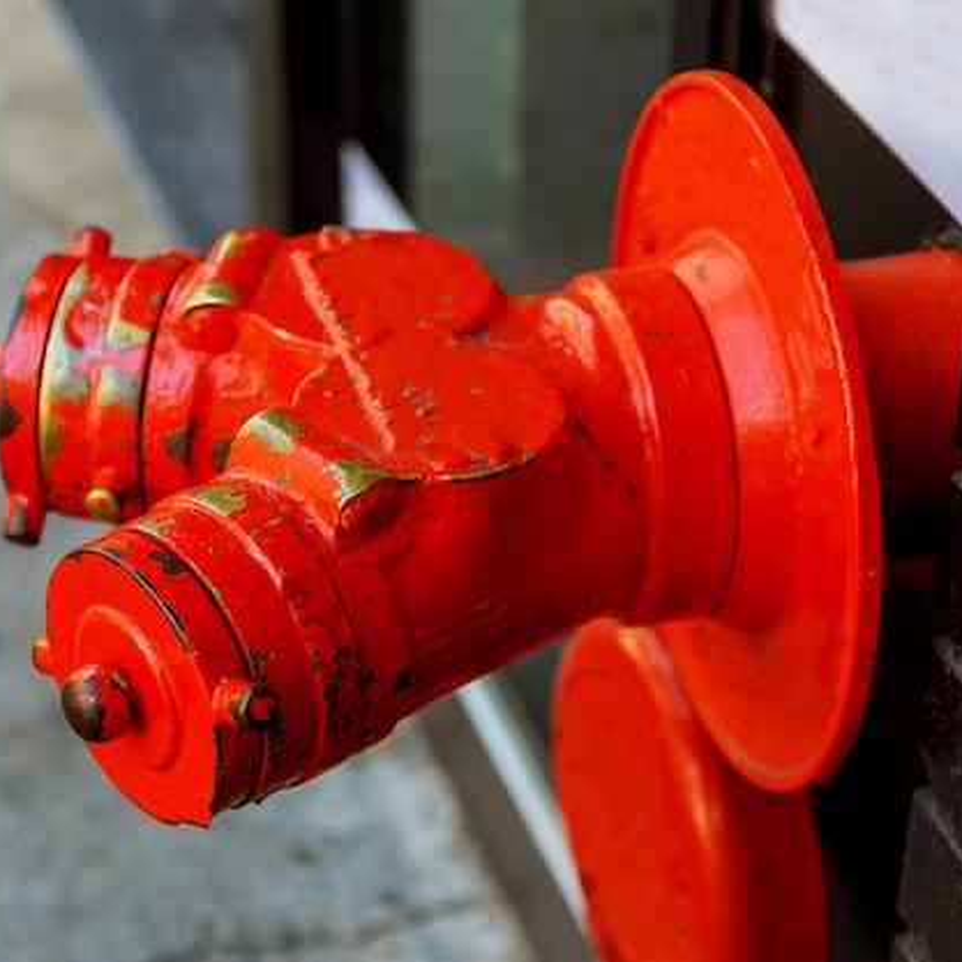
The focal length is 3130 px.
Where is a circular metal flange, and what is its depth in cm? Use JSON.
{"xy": [780, 425], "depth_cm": 109.6}
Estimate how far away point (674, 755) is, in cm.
125.7
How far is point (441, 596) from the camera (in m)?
1.059
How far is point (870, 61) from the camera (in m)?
1.208
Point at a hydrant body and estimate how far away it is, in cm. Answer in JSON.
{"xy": [462, 467], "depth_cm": 105.8}
